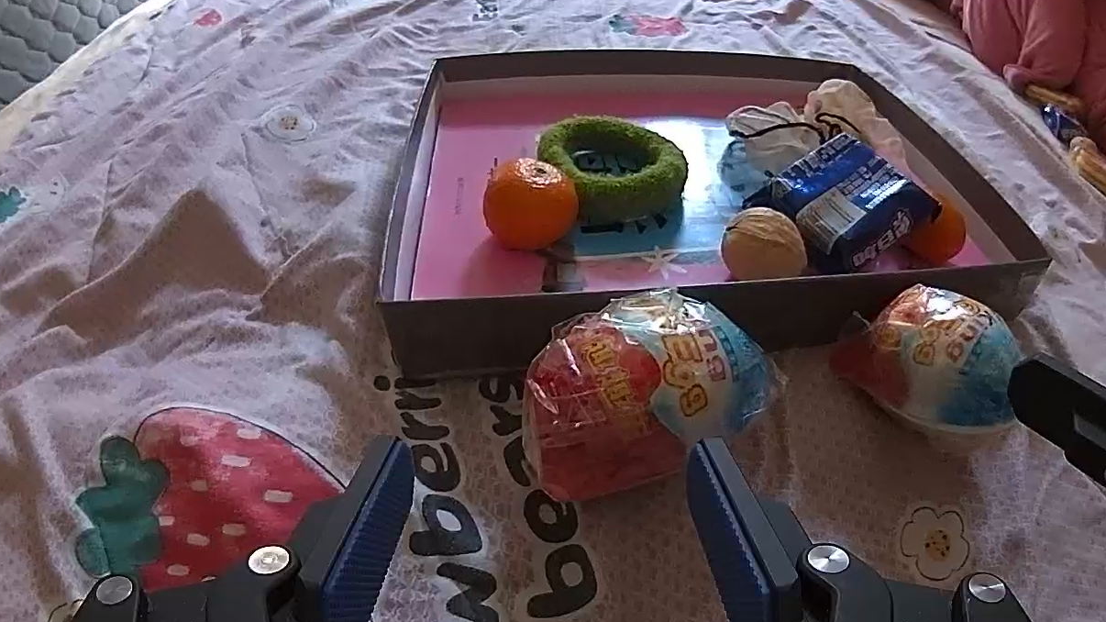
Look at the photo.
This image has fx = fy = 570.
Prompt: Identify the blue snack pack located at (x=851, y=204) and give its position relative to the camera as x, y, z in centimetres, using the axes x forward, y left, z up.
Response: (21.5, -12.6, 4.1)

